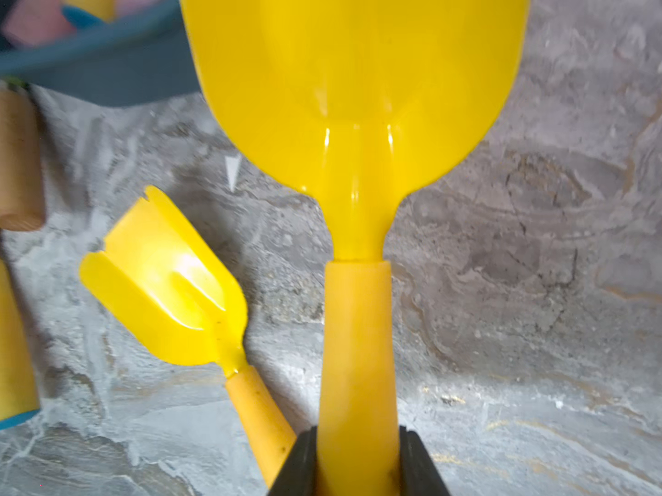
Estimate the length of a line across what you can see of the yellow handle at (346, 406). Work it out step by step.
Real size ≈ 1.7 cm
Edge pixels: (319, 406), (396, 406)
Size in the image = 396 - 319 = 77 px
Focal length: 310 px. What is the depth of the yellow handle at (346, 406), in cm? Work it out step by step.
Distance = focal length · real size / size in the image = 310 · 1.7 / 77 = 6.8 cm
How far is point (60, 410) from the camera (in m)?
0.21
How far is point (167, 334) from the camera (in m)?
0.18
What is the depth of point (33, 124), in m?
0.19
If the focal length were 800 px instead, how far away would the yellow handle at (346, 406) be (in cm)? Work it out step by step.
Distance = focal length · real size / size in the image = 800 · 1.7 / 77 = 17.7 cm
